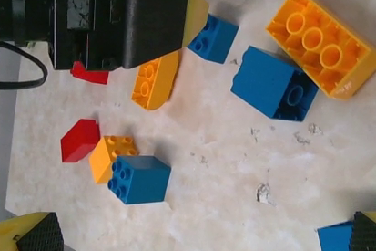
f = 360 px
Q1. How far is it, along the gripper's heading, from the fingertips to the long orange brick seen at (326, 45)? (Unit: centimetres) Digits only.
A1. 11.7

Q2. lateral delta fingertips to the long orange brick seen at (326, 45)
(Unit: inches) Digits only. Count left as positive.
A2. -2.6

